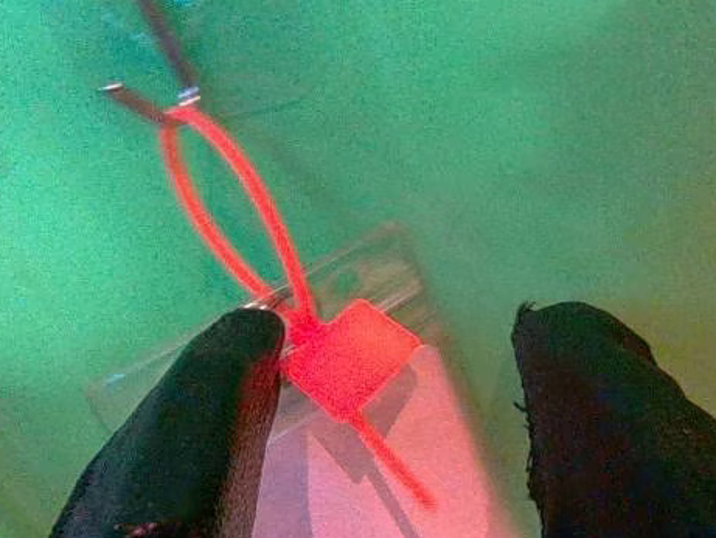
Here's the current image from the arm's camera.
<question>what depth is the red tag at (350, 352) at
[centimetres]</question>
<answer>11.1 centimetres</answer>
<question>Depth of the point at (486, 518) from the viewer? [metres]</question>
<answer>0.126 metres</answer>
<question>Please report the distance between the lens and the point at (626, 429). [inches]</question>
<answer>2.8 inches</answer>
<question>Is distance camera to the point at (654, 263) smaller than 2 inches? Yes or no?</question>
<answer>No</answer>
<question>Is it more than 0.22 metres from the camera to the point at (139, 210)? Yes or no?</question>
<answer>No</answer>
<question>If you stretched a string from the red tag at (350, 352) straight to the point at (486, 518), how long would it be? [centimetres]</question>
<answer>4.7 centimetres</answer>
